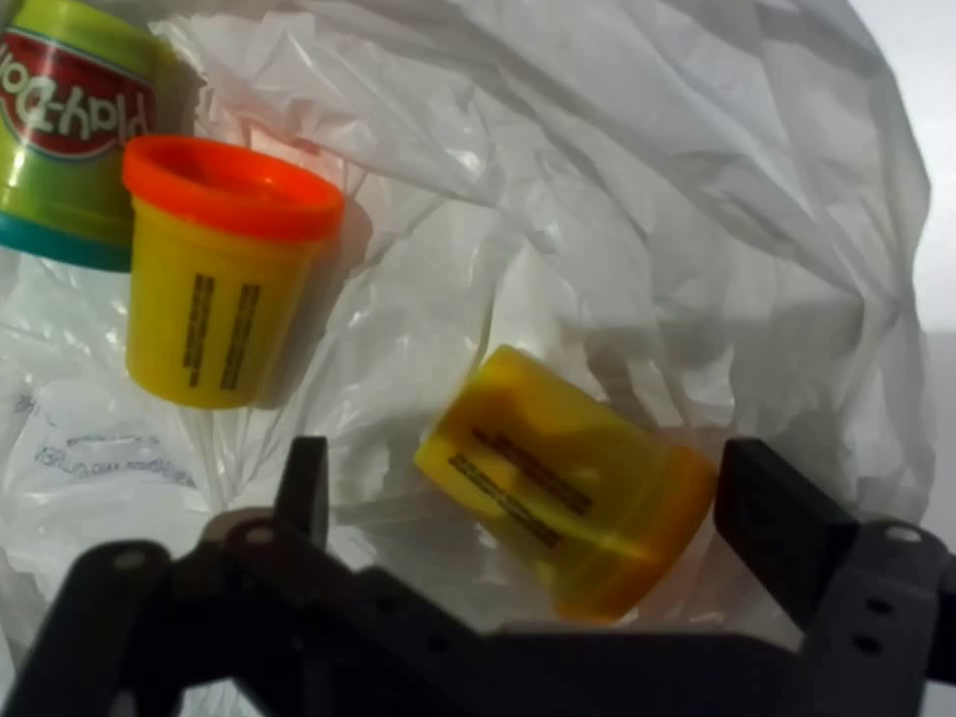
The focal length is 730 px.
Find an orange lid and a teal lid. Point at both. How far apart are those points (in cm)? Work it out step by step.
Orange lid: at (222, 172), depth ≈ 17.7 cm
Teal lid: at (6, 230), depth ≈ 16.3 cm
Gap across the image ≈ 4.8 cm
Depth gap = 17.7 - 16.3 = 1.4 cm
Total distance = √(gap across the image² + depth gap²) = √(4.8² + 1.4²) = 5.0 cm
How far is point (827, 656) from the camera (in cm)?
8.2
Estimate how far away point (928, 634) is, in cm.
8.8
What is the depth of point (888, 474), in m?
0.18
